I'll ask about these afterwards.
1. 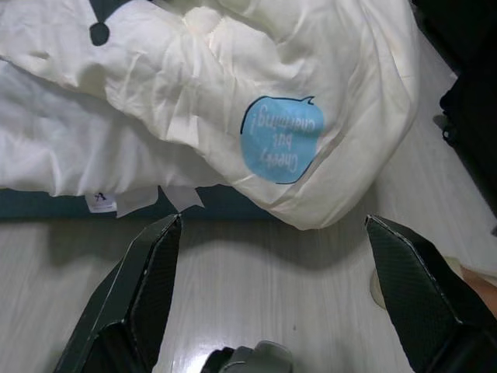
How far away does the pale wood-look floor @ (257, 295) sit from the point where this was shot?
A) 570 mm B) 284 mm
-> A
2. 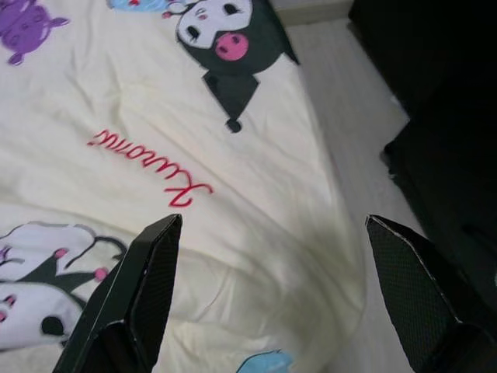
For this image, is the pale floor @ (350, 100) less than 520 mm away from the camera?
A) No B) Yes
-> A
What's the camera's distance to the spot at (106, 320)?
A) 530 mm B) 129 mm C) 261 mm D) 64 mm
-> D
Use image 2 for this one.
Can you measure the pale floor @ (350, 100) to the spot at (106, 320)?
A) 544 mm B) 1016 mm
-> B
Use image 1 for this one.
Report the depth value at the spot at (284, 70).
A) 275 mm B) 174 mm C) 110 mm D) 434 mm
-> A
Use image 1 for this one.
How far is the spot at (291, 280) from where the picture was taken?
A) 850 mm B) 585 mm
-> B
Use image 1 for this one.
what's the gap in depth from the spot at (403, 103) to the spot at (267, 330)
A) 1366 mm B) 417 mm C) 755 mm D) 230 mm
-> D
